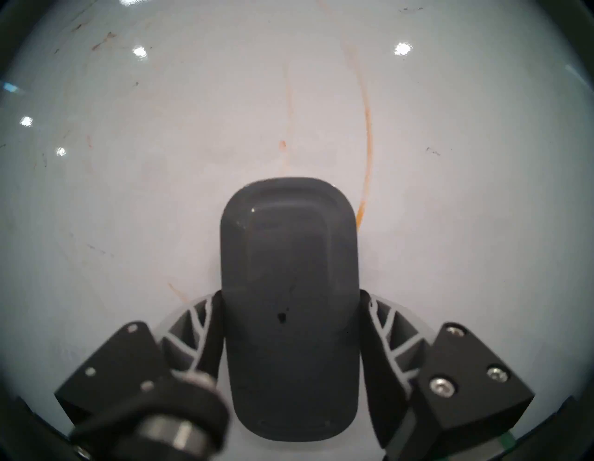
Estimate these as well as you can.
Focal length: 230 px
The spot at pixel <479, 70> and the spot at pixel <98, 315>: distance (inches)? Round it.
11 in
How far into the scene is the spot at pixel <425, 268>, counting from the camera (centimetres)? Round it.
12 cm
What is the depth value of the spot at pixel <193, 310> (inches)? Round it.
3 in
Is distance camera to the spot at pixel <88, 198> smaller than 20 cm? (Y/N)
Y
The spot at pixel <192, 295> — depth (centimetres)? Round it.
12 cm
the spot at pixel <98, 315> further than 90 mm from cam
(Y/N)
Y
